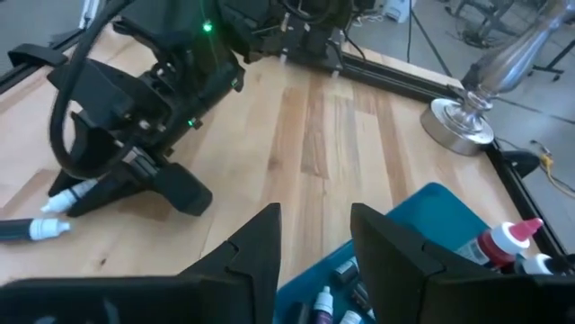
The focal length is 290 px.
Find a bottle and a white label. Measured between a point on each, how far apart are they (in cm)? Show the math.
Bottle: at (491, 250), depth ≈ 27.6 cm
White label: at (472, 247), depth ≈ 29.2 cm
Offset across the image ≈ 0.9 cm
Depth offset = 29.2 − 27.6 = 1.6 cm
Straight-line distance = √(offset across the image² + depth offset²) = √(0.9² + 1.6²) = 1.8 cm
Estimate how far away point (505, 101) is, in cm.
303.7
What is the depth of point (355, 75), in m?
0.590
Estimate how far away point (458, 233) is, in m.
0.333
